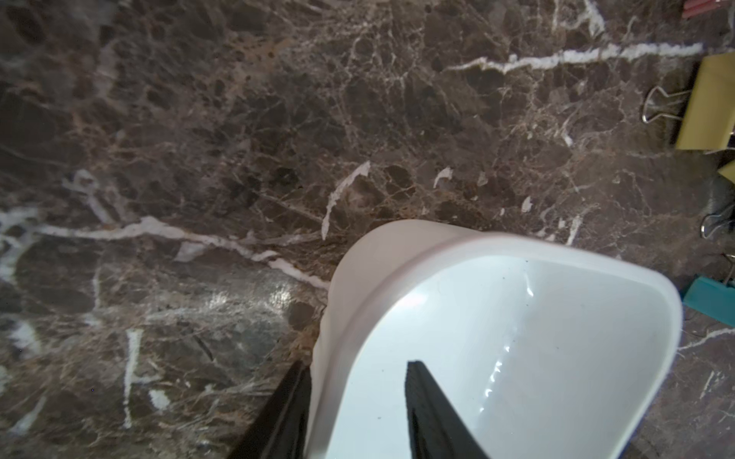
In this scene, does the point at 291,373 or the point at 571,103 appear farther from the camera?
the point at 571,103

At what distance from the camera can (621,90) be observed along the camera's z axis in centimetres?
15.0

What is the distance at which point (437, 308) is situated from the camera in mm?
144

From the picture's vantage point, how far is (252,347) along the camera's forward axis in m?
0.137

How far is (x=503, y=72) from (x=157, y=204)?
17.1cm

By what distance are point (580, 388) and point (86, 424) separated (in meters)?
0.255

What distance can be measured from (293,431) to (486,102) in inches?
5.95

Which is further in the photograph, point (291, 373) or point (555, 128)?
point (555, 128)

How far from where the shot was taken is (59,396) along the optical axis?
4.72 inches

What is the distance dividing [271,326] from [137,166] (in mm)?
90

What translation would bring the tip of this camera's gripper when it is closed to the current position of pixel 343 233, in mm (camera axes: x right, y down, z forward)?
(-8, -48, 37)

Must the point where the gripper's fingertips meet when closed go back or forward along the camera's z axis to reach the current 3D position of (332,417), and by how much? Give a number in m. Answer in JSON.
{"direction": "back", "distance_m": 0.021}

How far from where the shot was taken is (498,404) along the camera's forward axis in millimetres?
166

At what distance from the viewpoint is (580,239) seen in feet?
0.577

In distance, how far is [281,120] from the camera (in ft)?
0.364

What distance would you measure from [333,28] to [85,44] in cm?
8.8

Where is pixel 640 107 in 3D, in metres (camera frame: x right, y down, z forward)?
(0.172, -0.069, 0.157)

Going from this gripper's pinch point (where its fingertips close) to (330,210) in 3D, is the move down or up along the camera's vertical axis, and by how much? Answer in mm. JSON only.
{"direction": "up", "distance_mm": 59}

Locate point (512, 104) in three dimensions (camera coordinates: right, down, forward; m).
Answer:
(0.081, -0.061, 0.135)

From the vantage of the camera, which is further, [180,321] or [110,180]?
[180,321]

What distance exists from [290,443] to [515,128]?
16.2cm

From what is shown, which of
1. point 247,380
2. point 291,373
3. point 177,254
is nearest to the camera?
point 291,373

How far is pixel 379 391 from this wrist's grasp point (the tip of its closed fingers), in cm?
7.5

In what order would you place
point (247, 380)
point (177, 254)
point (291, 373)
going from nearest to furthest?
point (291, 373) → point (177, 254) → point (247, 380)

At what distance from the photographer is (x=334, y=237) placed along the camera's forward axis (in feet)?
0.431

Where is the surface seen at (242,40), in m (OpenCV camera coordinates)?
(-0.045, -0.069, 0.100)

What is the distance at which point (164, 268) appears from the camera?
116 mm
